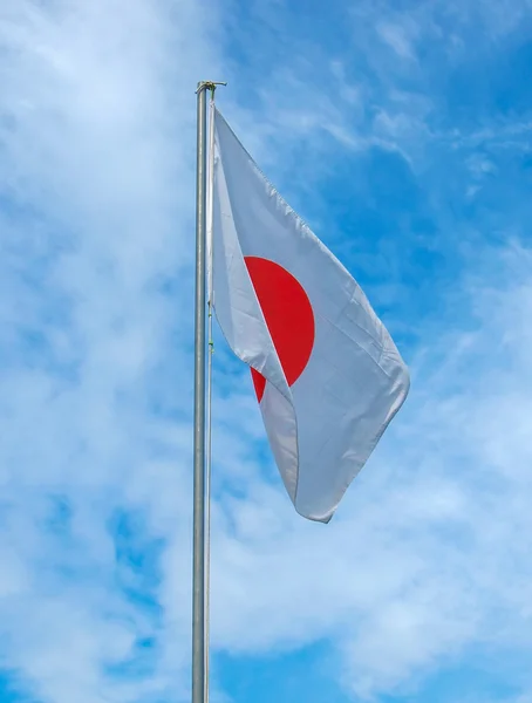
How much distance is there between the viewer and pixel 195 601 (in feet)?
36.4

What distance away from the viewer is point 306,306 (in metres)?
15.7

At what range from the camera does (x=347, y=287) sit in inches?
638

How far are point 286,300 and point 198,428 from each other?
13.2ft

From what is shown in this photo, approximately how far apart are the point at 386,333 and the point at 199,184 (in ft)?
14.8

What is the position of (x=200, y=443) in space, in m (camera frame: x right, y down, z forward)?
(-0.80, 1.13, 11.95)

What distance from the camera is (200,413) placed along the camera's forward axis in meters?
12.2

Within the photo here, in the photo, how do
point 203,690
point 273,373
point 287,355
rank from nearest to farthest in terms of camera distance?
point 203,690 < point 273,373 < point 287,355

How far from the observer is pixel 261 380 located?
46.9 feet

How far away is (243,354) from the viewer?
1311 centimetres

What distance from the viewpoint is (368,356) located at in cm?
1617

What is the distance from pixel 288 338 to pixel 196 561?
5017mm

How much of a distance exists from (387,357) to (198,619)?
6.74 m

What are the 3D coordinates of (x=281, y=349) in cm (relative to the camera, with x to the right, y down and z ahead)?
(25, -3, 1527)

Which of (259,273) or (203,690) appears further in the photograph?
(259,273)

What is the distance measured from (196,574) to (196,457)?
55.7 inches

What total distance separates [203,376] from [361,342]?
14.8ft

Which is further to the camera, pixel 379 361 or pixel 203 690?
pixel 379 361

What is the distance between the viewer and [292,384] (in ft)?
49.8

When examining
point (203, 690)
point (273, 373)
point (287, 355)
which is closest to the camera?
point (203, 690)

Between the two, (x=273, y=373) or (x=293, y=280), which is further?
(x=293, y=280)

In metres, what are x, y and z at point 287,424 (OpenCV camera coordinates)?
(0.30, 1.02, 13.49)

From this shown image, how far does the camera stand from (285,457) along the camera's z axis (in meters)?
13.6
